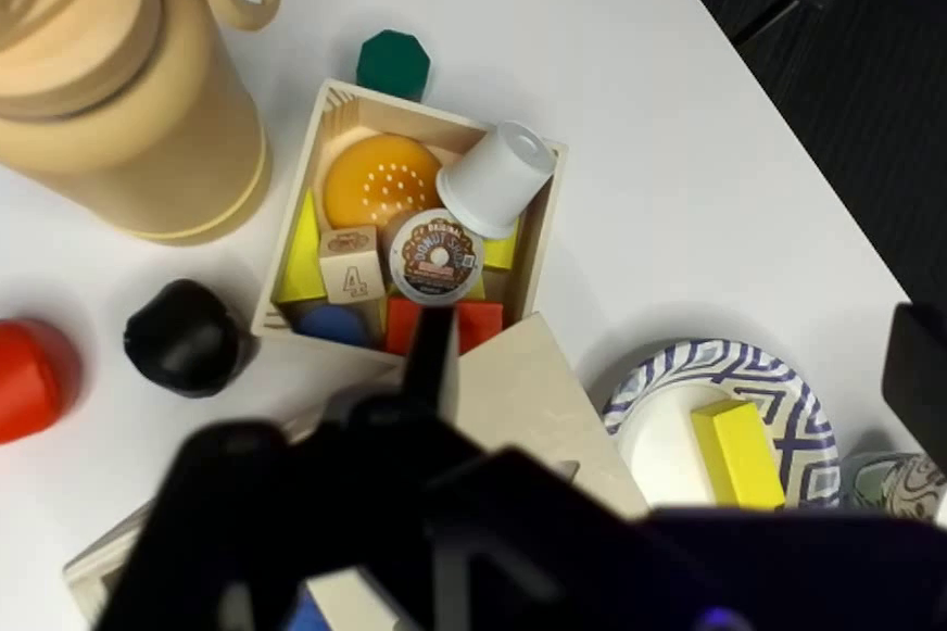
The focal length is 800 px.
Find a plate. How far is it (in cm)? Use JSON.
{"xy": [806, 430], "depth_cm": 47.2}
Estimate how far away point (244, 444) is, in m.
0.105
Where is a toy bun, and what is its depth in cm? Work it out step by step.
Location: (377, 179)
Opposite edges: (380, 230), (383, 134)
Apparent size = √((383 - 380)² + (230 - 134)²) = 96 px
Real size ≈ 5.4 cm
Distance from the camera = focal length × real size / apparent size = 800 × 5.4 / 96 = 45.0 cm
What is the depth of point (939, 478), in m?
0.416
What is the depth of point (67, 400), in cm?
39.5
